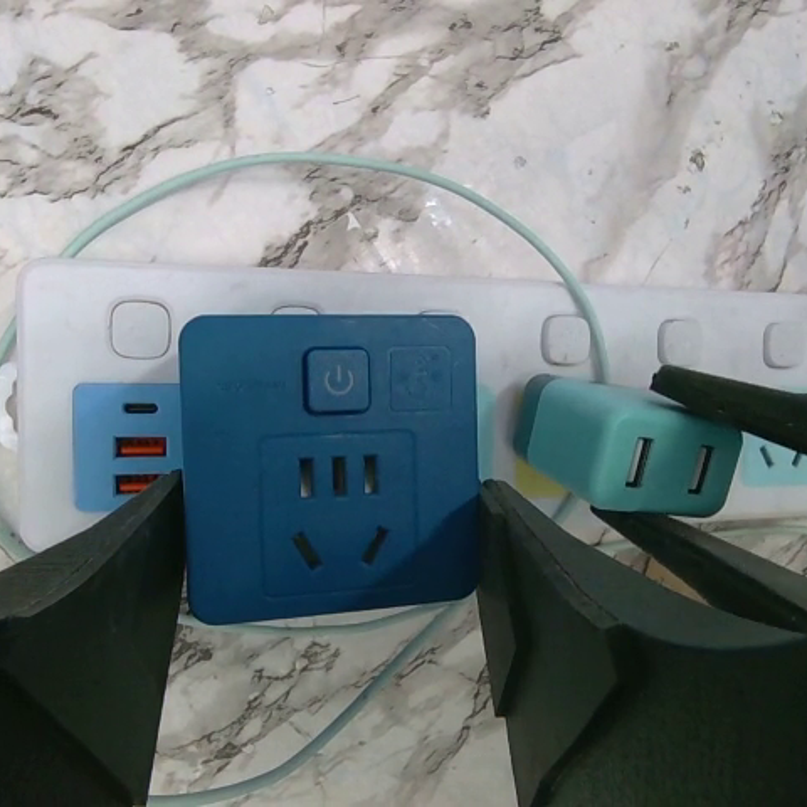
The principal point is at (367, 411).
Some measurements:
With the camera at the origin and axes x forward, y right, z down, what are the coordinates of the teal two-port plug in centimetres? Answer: (15.3, 5.9, 0.8)
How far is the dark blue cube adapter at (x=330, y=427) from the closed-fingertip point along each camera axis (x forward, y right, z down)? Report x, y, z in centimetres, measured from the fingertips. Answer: (-2.2, 0.0, -1.6)
